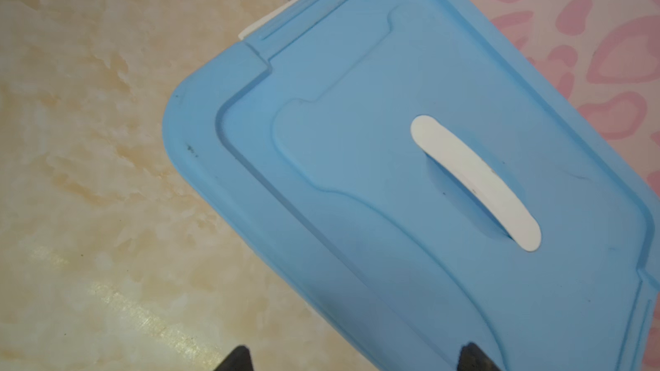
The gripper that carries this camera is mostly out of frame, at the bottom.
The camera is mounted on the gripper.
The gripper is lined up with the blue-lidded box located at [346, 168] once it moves 2 mm to the left and 31 mm up.
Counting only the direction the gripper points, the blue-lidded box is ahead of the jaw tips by 91 mm.
